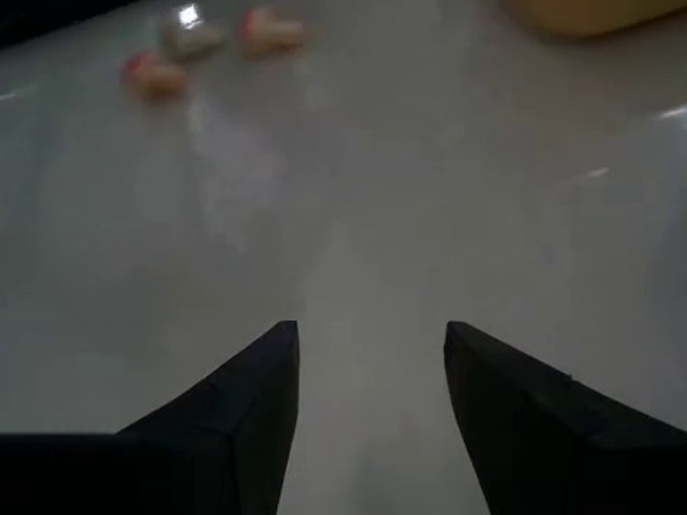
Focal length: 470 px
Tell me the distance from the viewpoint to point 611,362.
5.8in.
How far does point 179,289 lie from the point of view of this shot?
7.8in.
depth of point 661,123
7.8in.
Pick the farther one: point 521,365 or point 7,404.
Point 7,404.
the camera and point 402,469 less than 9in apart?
Yes.
